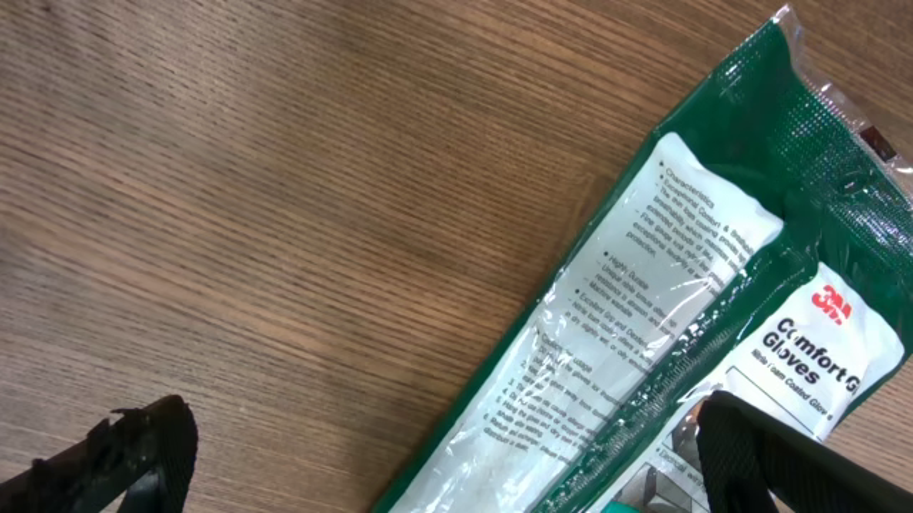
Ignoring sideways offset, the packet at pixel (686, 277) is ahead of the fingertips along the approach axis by 0.065 m.
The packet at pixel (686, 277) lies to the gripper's right.
